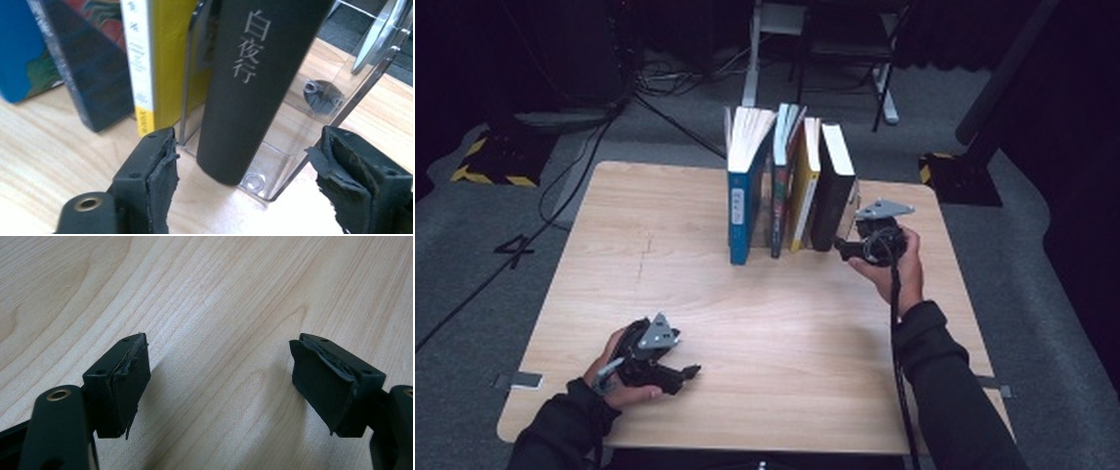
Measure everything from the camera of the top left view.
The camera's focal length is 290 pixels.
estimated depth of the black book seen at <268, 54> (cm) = 11.5
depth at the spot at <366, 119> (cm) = 26.2
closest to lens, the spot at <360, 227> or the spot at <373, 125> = spot at <360, 227>
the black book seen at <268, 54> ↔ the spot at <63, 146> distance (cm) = 17.0
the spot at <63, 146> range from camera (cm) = 21.3
